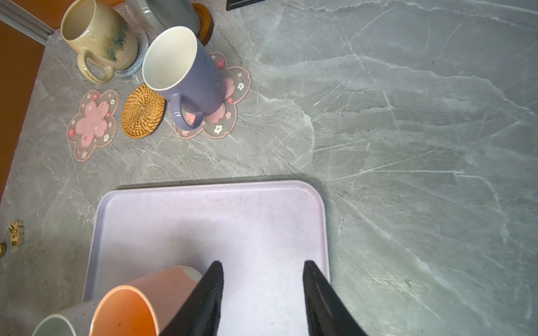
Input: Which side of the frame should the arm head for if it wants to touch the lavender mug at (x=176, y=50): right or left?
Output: left
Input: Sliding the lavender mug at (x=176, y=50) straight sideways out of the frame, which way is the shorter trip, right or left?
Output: left
